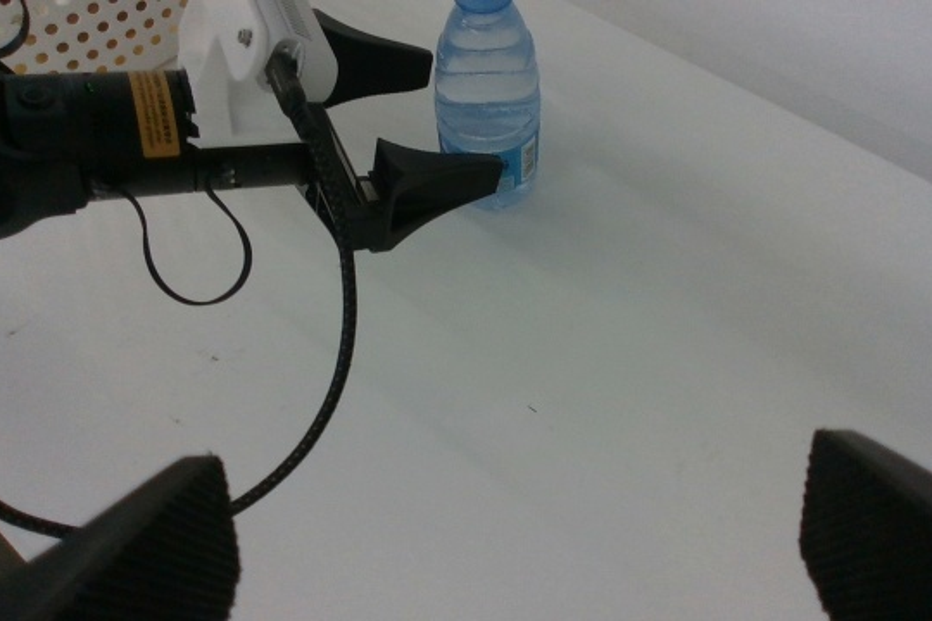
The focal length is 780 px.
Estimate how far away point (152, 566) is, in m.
0.096
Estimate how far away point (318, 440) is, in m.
0.453
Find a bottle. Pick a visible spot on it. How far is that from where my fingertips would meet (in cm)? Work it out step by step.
Where the fingertips would meet: pixel (525, 524), depth ≈ 11.9 cm
Bottle: pixel (487, 76), depth ≈ 44.9 cm
Ahead = object depth - fingertip depth = 44.9 - 11.9 = 33.0 cm
Right of the fingertips ≈ -0.2 cm
Down from the fingertips ≈ -16.9 cm
Straight-line distance = √(ahead² + right² + down²) = √(33.0² + (-0.2)² + (-16.9)²) = 37.1 cm
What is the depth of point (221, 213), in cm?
54.4
